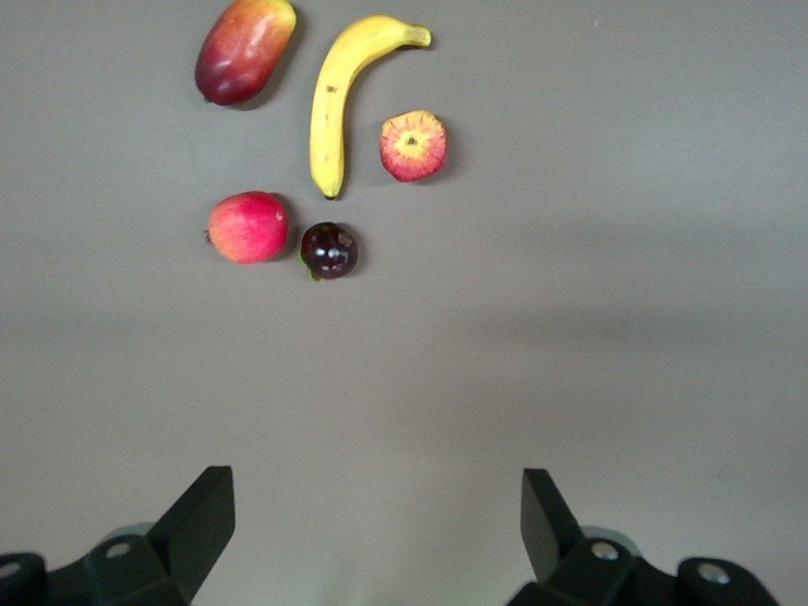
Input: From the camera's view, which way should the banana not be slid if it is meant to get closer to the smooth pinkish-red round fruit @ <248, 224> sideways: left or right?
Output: right
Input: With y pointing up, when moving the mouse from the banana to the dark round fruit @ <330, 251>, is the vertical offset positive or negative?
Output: negative
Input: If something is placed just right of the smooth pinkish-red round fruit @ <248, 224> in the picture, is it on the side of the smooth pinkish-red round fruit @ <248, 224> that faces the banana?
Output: yes
